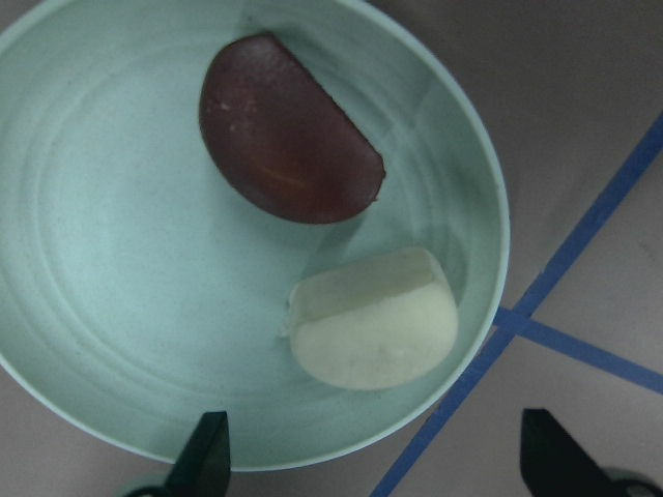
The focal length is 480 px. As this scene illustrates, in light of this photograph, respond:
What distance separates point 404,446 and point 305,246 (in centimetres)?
12.8

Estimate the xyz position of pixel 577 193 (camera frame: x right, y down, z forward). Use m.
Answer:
(0.096, -0.022, 0.191)

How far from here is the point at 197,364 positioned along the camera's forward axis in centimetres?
21.7

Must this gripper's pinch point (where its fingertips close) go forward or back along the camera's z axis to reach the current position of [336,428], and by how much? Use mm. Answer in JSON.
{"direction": "forward", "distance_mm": 56}

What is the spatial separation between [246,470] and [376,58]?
18.1 centimetres

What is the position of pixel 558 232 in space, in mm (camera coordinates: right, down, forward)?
(92, -6, 199)

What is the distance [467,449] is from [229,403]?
128mm

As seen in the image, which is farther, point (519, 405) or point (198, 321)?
point (519, 405)

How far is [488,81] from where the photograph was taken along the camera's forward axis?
6.73 inches

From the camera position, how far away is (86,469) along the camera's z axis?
24.8 centimetres

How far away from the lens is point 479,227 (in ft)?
0.58

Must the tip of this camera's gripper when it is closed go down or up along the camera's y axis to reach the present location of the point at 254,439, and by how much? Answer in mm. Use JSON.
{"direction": "down", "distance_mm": 30}

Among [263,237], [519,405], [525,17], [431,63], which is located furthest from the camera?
[519,405]

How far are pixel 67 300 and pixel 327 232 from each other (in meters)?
0.11

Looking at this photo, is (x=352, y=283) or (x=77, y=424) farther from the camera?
(x=77, y=424)

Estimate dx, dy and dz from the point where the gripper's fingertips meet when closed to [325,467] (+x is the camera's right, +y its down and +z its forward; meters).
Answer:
(-0.017, 0.058, 0.094)

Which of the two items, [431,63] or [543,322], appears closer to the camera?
[431,63]

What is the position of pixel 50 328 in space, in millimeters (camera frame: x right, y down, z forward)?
(-117, 33, 196)

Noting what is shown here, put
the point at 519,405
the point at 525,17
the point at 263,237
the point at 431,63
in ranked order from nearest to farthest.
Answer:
the point at 431,63, the point at 525,17, the point at 263,237, the point at 519,405

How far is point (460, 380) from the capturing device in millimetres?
232

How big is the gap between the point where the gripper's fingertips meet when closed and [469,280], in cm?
6.6

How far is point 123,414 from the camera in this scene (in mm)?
210

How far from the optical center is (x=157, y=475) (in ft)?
0.83

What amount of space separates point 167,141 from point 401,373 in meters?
0.12

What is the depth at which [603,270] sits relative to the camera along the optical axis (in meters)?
0.21

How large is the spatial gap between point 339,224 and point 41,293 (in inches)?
4.80

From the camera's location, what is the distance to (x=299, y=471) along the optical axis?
0.26 metres
